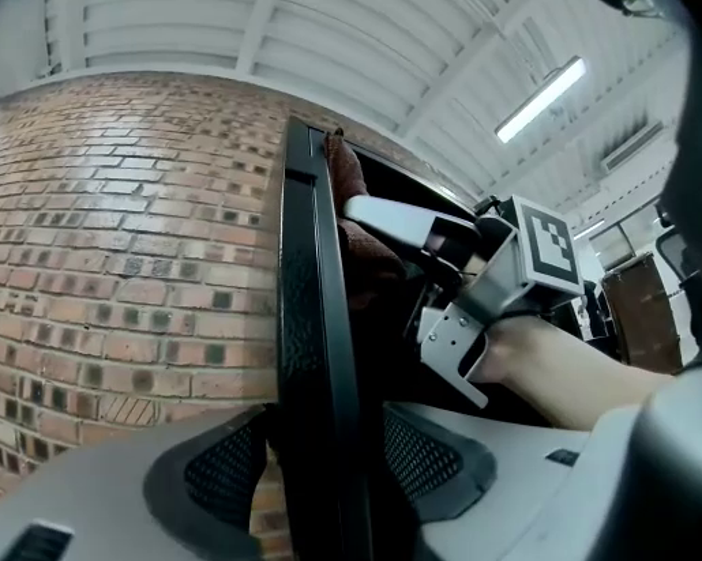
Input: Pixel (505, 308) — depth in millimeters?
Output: Roughly 111mm.
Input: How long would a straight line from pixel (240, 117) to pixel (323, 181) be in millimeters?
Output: Roughly 985mm.
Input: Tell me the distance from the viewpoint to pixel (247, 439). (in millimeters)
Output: Roughly 72mm.
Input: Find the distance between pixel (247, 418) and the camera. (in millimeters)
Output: Roughly 78mm.
